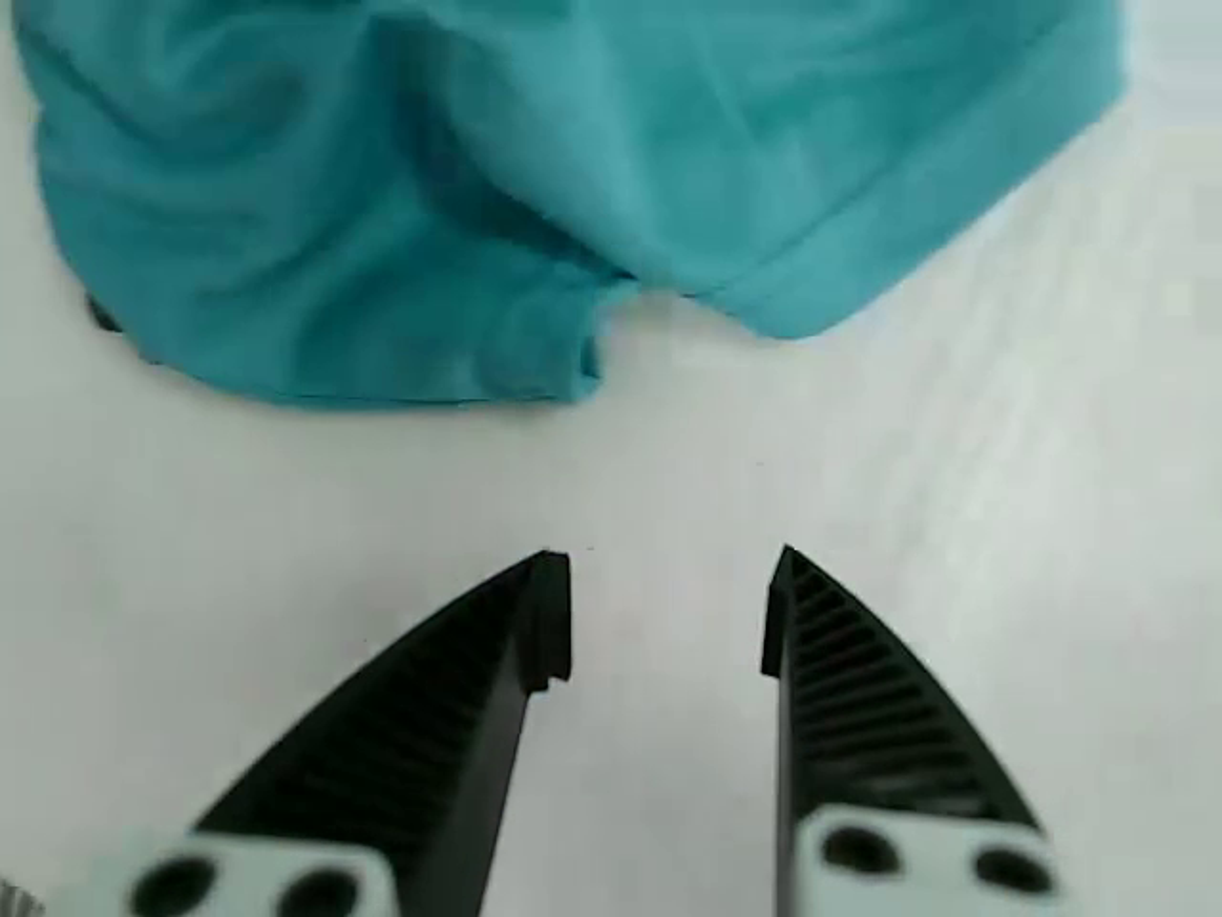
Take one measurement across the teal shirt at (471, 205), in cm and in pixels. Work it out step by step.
Real size ~ 21.3 cm
Endpoints: (46, 205), (991, 205)
Size in pixels = 991 - 46 = 945 px
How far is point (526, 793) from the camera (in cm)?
19.9
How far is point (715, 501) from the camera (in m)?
0.189
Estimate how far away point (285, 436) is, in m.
0.210
